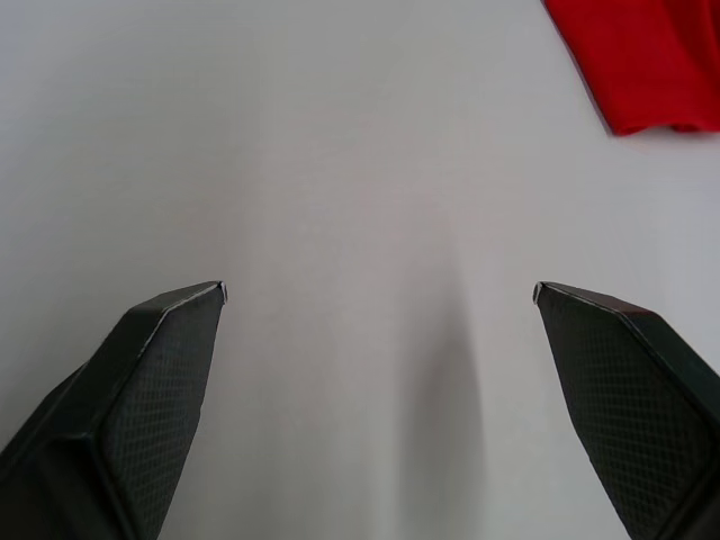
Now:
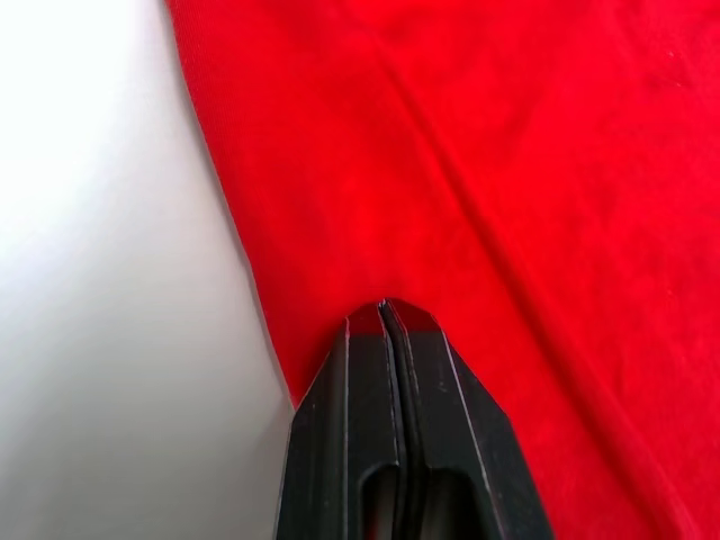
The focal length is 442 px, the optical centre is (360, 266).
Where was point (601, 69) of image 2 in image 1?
out of view
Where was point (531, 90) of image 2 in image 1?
out of view
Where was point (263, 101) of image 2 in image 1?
out of view
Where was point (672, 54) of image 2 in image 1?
out of view
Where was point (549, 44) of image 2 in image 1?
out of view
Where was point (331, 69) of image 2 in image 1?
out of view
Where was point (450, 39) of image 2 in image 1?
out of view
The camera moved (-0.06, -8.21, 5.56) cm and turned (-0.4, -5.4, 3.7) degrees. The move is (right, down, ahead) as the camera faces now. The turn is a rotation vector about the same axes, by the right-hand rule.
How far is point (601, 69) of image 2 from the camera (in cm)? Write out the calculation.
Match in image 1: out of view, so can't triangulate
Depth ≈ 13.9 cm
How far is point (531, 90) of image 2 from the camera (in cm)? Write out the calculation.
Match in image 1: out of view, so can't triangulate
Depth ≈ 12.6 cm
